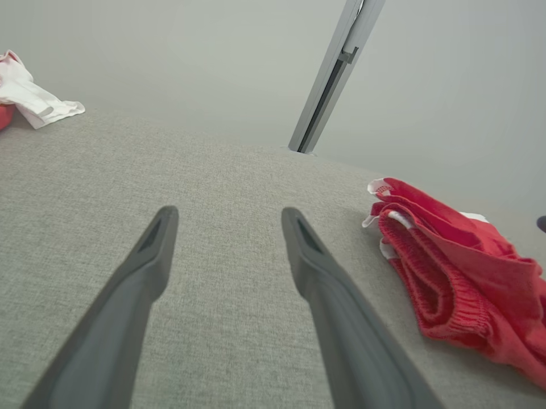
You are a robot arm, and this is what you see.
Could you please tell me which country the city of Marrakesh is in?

Morocco

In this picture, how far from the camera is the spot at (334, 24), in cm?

57.5 centimetres

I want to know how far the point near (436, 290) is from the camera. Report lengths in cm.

21.4 centimetres

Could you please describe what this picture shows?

Two dark gripper fingers reach over a grey-green fabric-like surface, with a crumpled red cloth item on the right, part of a white and red cloth at the upper left, and a pale wall with a metal strip behind.

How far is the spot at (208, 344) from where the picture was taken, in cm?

15.8 centimetres

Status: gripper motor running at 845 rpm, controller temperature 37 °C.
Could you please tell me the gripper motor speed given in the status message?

The gripper motor is running at 845 rpm.

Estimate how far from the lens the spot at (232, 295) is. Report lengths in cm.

18.6 centimetres

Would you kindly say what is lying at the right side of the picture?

It is a crumpled red piece of fabric, which looks like a garment.

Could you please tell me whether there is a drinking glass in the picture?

No, there is no drinking glass in view.

